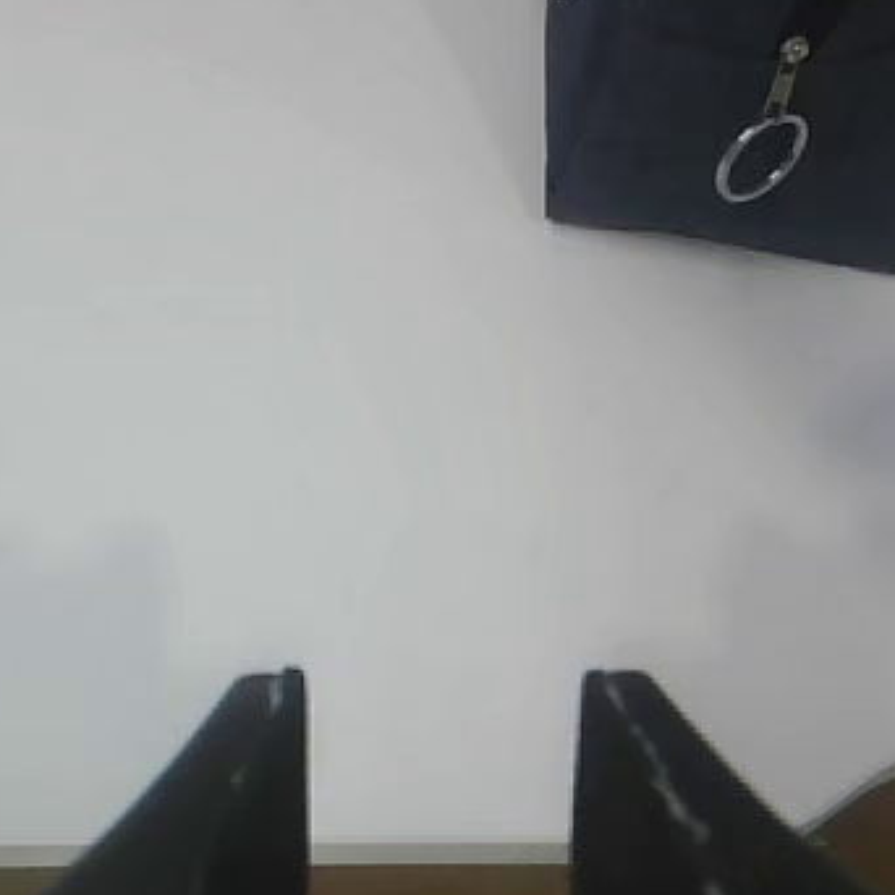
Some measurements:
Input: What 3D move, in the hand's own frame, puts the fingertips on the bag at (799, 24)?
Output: 2.9 inches to the right / 2.3 inches up / 7.0 inches forward.
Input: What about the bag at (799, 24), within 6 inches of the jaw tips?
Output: No.
